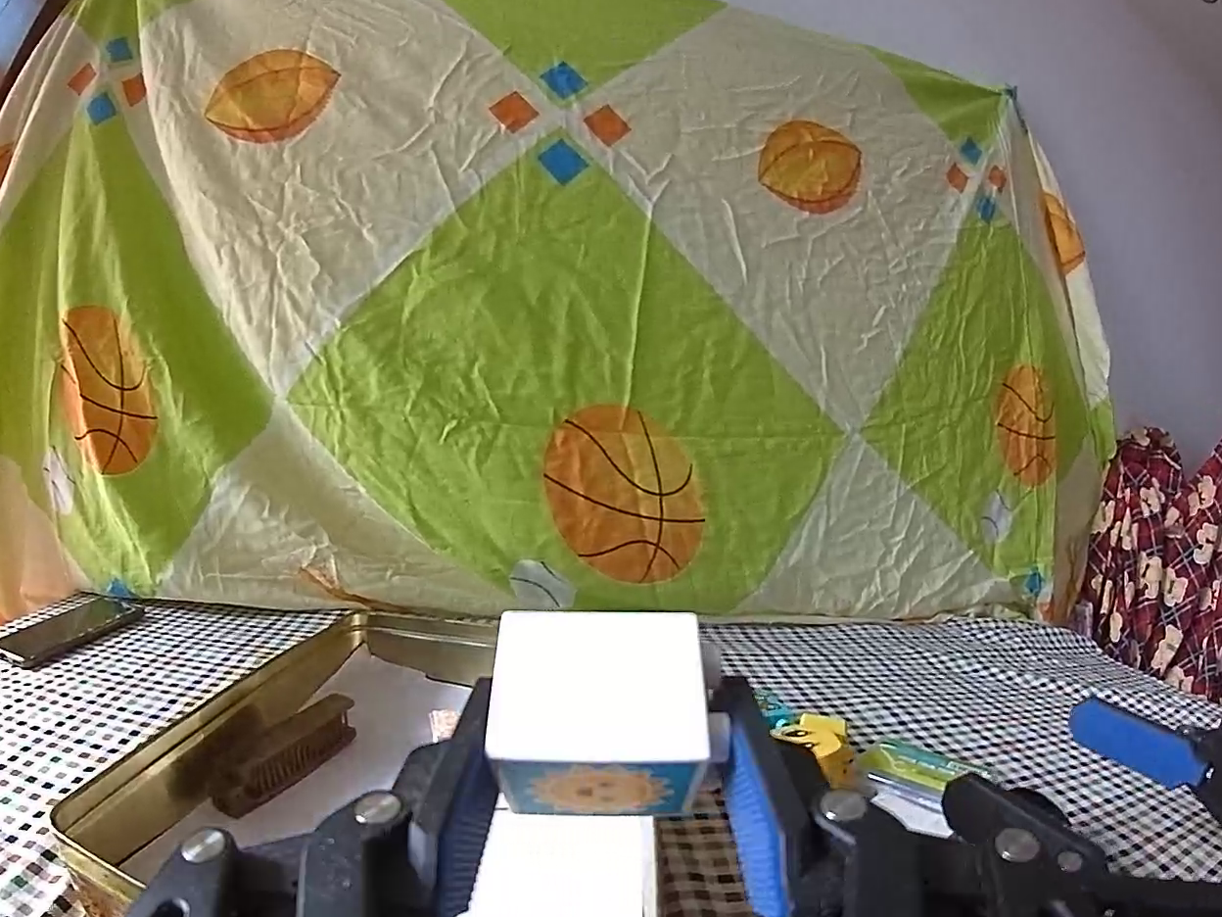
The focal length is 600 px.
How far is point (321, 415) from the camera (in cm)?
47.7
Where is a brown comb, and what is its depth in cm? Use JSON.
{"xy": [264, 767], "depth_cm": 22.3}
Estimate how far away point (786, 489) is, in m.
0.576
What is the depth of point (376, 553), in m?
0.523
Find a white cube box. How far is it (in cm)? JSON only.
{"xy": [596, 722], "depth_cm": 9.9}
